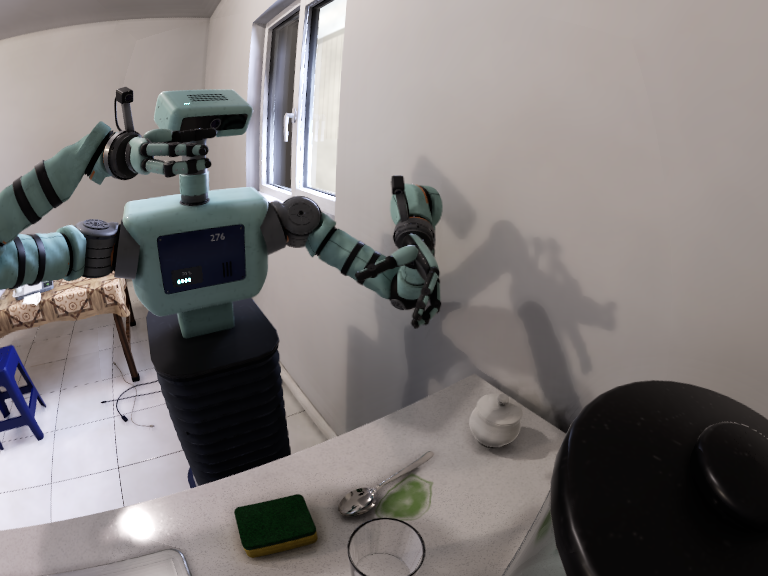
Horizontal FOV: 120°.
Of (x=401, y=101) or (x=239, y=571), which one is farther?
(x=401, y=101)

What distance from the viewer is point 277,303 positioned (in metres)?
1.921

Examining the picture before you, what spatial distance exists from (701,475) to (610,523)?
0.037m

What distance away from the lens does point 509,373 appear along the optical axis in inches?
29.12

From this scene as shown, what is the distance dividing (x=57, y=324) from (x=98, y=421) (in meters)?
1.544

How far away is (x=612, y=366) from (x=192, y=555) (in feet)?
2.300

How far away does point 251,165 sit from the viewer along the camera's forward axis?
2043mm

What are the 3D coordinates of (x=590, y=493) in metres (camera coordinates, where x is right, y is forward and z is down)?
(0.062, 0.086, 0.062)

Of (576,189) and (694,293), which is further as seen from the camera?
(576,189)

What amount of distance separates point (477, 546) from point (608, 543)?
0.420 metres

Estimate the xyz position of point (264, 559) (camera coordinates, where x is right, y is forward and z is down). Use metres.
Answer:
(-0.148, 0.349, 0.335)

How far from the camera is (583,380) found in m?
0.593

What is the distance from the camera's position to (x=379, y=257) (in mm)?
830

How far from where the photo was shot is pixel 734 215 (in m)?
0.335

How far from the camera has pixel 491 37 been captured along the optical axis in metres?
0.593

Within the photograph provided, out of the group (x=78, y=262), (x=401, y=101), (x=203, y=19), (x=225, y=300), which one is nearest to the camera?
(x=78, y=262)

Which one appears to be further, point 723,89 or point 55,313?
point 55,313

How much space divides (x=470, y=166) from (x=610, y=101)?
12.91 inches

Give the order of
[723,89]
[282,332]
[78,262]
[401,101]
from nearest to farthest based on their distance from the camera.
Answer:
[723,89] → [78,262] → [401,101] → [282,332]

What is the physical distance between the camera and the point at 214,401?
0.741 meters

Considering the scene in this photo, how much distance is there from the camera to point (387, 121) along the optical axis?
0.908 metres

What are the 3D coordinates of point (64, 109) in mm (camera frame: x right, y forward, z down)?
(-2993, 2205, -1672)

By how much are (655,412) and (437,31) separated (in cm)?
86.5
